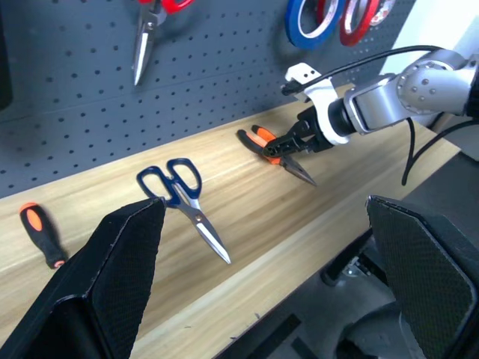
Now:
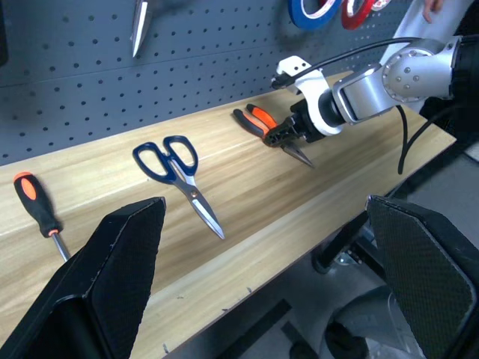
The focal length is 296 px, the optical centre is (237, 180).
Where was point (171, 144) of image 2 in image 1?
[175, 167]
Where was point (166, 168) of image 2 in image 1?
[170, 192]
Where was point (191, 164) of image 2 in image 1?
[195, 186]
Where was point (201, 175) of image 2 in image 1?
[205, 197]
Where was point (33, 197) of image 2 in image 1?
[39, 228]
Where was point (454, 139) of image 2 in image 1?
[459, 149]
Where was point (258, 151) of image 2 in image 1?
[261, 170]
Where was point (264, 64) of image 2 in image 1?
[265, 83]
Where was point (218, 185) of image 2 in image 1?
[222, 207]
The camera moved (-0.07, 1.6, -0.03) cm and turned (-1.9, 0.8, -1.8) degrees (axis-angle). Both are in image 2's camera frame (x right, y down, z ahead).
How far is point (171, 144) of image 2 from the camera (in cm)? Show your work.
Match in image 1: (175, 167)
Lens distortion: small
Corrected for the turn = (175, 167) rotated by (1.9, -0.8, 1.8) degrees = (171, 155)
Parallax in y = 155 - 144 = 11 px
Pixels from centre = 155 - 180 = -25 px
Depth = (focal length * move down - pixels from centre * move ahead) / parallax = (296 * 1.6 - (-25) * (-0.03)) / 11 = (473.6 - 0.75) / 11 = 472.85 / 11 = 43.0 cm
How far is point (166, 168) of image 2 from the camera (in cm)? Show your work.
Match in image 1: (170, 192)
Lens distortion: small
Corrected for the turn = (170, 192) rotated by (1.9, -0.8, 1.8) degrees = (165, 180)
Parallax in y = 180 - 168 = 12 px
Pixels from centre = 180 - 180 = 0 px
Depth = (focal length * move down - pixels from centre * move ahead) / parallax = (296 * 1.6 - 0 * (-0.03)) / 12 = (473.6 - 0) / 12 = 473.6 / 12 = 39.5 cm
